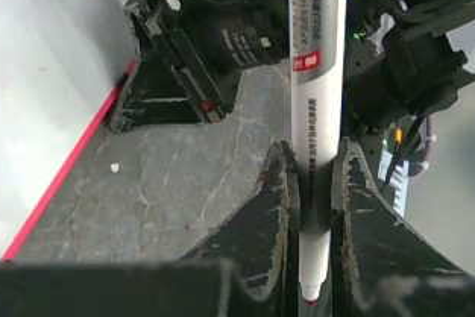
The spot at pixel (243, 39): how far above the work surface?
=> 14.3 cm
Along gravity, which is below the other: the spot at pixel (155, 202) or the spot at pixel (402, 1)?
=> the spot at pixel (155, 202)
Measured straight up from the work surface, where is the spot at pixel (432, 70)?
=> 13.0 cm
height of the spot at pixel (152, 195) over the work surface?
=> 0.0 cm
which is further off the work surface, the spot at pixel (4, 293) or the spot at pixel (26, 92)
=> the spot at pixel (4, 293)
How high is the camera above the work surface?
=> 39.8 cm
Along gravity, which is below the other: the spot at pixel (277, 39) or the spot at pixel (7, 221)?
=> the spot at pixel (7, 221)
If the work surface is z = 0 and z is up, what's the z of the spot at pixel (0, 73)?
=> 8.6 cm
